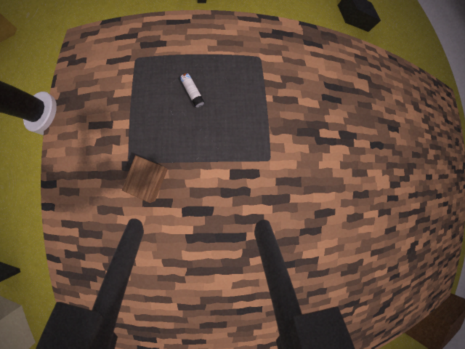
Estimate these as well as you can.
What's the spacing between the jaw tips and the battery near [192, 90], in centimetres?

29.4 cm

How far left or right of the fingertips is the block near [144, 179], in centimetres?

Left 8.7 cm

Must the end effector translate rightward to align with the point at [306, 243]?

Yes

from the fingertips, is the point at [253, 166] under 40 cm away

Yes

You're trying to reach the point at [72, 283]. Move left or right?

Left

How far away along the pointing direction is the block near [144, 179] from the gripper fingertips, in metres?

0.190 m

